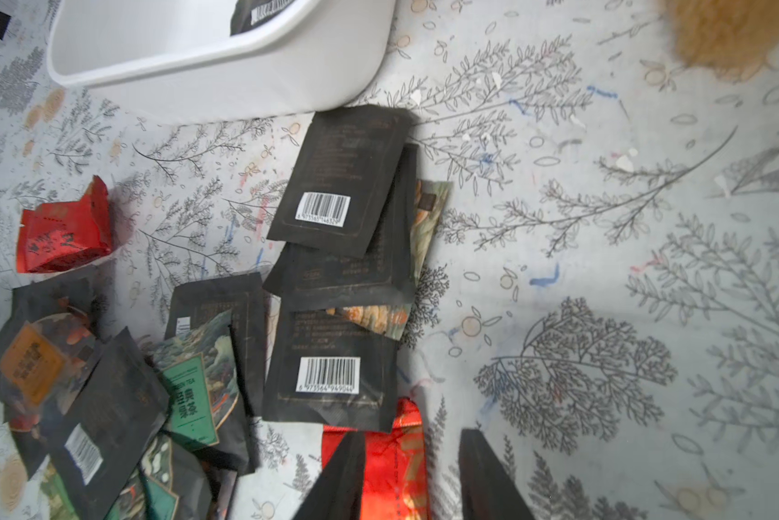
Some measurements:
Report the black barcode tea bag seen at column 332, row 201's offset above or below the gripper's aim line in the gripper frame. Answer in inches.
up: 1.8 in

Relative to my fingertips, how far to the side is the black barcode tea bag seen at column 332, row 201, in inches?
left: 1.8 in

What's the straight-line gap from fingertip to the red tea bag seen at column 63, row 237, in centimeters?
31.5 cm

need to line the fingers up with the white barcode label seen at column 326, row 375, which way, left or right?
left

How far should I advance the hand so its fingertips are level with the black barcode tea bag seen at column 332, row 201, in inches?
4.1 in

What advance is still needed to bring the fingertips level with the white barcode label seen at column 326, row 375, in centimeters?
5.5 cm

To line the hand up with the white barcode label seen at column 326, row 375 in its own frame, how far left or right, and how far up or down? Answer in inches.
left: 1.8 in, down: 1.0 in

